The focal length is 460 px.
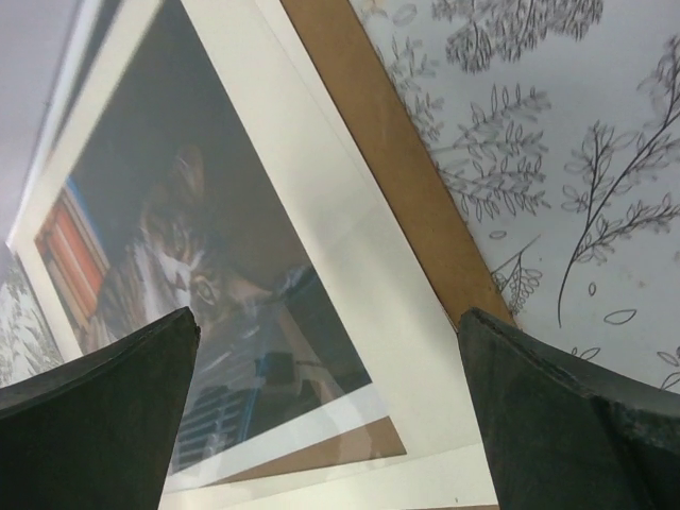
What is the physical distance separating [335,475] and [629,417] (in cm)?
19.7

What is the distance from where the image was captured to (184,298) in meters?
0.28

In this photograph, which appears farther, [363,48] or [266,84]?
[266,84]

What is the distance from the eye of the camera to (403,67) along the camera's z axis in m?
0.16

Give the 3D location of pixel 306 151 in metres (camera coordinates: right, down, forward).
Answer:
(-0.014, -0.045, 0.198)

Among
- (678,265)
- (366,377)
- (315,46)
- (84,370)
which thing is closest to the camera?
(84,370)

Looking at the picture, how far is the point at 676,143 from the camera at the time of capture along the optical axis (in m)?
0.12

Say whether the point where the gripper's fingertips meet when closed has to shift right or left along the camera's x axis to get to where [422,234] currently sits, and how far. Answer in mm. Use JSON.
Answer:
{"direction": "right", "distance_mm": 35}

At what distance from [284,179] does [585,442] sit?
163 millimetres

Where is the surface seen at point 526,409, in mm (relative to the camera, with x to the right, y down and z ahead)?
(40, 33, 99)

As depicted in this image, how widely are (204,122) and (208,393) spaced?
16.7 cm

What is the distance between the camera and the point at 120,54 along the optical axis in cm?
26.6

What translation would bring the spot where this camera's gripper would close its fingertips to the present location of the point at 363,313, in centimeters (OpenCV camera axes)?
(1.5, 0.6, 5.1)

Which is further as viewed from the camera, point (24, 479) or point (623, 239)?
point (623, 239)

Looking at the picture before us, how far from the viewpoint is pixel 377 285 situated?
19.1 cm

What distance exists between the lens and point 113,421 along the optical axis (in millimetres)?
91

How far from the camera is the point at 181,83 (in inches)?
9.37

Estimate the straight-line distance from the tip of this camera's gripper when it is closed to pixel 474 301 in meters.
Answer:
0.06

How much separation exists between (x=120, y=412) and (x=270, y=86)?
153 mm

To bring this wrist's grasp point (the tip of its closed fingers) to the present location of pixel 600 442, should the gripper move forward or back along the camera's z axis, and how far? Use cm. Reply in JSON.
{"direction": "back", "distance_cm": 7.8}

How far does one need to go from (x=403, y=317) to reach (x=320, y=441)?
9.3cm

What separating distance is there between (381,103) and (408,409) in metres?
0.13

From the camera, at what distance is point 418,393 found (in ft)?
0.63

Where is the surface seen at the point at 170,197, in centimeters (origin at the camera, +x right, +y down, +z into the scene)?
(-9.9, -3.4, 26.7)

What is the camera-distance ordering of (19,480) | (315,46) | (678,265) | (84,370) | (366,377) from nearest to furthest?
(19,480), (84,370), (678,265), (315,46), (366,377)

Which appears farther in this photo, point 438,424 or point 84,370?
point 438,424

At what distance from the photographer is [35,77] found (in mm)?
309
